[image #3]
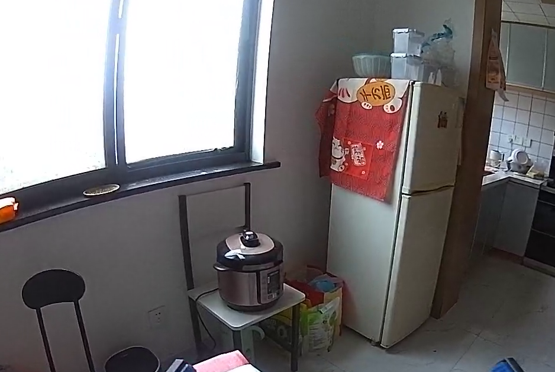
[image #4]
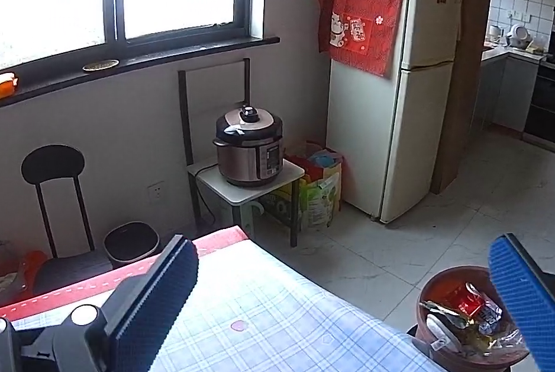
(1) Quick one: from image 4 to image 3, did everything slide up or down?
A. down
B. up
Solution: A.
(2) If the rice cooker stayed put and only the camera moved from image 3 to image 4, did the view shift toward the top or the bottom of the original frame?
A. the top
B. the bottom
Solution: B.
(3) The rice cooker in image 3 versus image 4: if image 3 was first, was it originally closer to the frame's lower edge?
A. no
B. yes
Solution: B.
